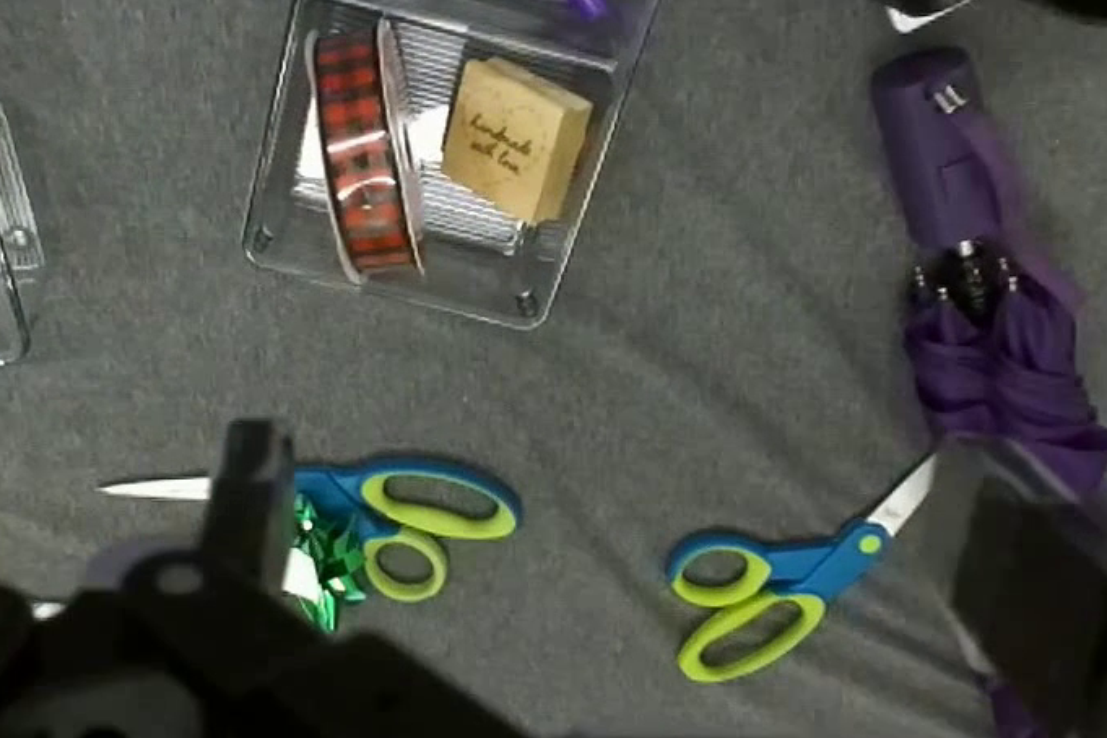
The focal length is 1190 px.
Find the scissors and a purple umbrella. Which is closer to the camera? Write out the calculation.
Scissors: pixel (798, 573), depth ≈ 60.2 cm
Purple umbrella: pixel (1044, 410), depth ≈ 50.1 cm
Depths: 50.1 < 60.2
Answer: purple umbrella
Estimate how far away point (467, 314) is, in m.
0.551
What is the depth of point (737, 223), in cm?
52.8
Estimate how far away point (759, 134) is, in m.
0.509
